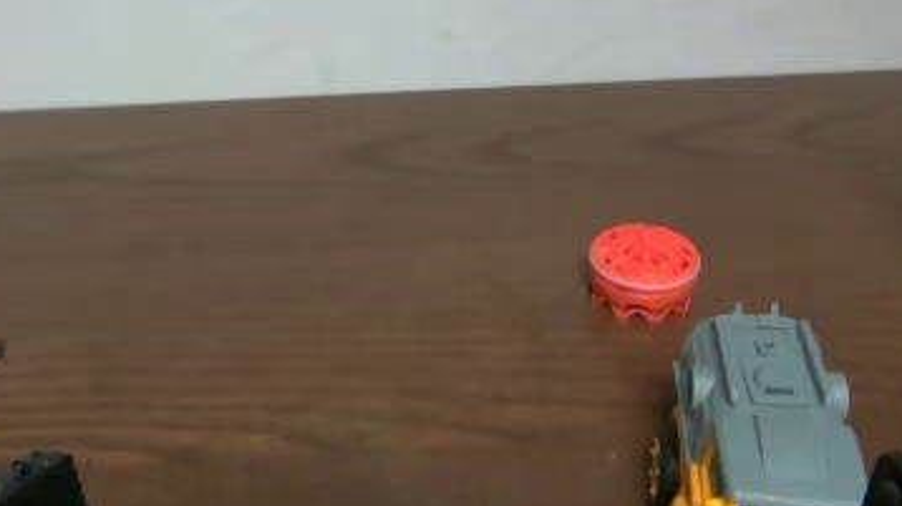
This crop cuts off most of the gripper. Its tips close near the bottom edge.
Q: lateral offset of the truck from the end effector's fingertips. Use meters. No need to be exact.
right 0.08 meters
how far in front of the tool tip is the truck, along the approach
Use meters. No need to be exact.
0.10 meters
